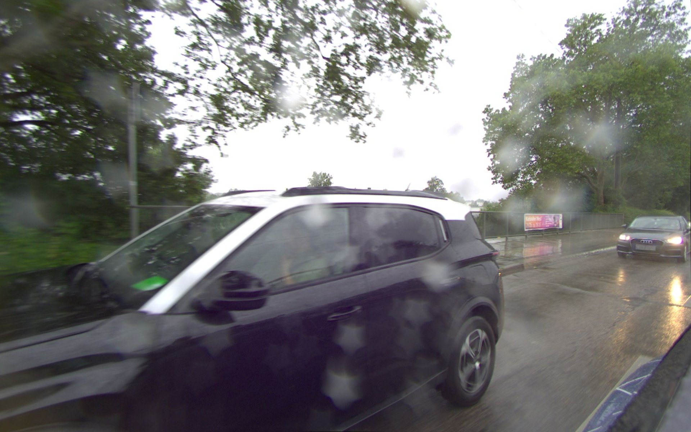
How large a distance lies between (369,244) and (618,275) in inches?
295

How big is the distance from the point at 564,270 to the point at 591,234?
18577 mm

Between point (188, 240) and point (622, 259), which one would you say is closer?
point (188, 240)

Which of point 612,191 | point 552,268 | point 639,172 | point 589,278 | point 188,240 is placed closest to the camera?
point 188,240

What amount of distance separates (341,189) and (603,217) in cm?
2956

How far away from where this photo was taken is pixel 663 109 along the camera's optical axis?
24190 mm

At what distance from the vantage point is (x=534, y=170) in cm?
2741

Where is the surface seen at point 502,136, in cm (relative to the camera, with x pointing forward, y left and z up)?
(3192, -1447, 648)

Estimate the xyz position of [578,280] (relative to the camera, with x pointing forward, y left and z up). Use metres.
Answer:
(7.43, -4.95, -1.37)

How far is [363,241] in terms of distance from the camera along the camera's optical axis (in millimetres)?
3855

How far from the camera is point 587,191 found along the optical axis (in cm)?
3154

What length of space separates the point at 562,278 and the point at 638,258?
588 cm

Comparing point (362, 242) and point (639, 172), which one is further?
point (639, 172)

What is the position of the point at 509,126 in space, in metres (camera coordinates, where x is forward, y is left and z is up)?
(27.71, -13.10, 6.38)

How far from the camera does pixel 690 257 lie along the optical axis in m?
10.8

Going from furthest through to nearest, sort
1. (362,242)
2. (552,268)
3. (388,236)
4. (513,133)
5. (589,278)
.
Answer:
1. (513,133)
2. (552,268)
3. (589,278)
4. (362,242)
5. (388,236)

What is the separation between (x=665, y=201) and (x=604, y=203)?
2456 cm

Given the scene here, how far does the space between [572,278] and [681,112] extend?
93.6ft

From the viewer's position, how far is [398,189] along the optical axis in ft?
9.00

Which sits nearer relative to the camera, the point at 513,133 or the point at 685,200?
the point at 513,133

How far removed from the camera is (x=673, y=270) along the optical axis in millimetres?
8782

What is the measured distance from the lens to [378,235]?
11.3 feet

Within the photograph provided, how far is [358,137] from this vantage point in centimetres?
1146
